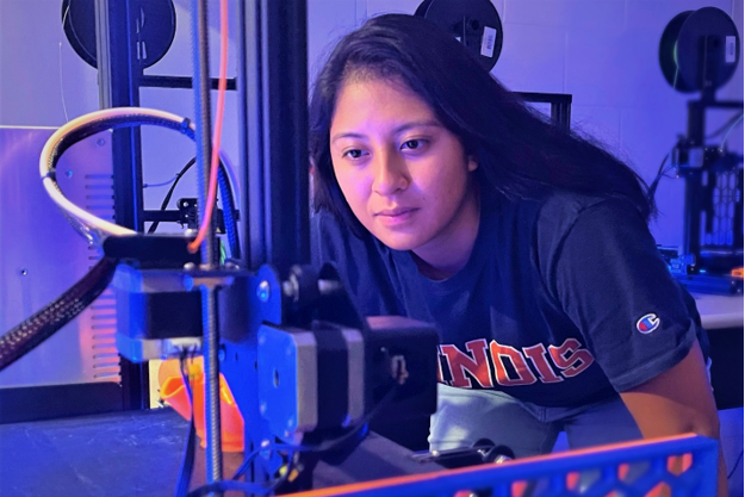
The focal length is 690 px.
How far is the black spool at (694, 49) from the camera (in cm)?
206.6
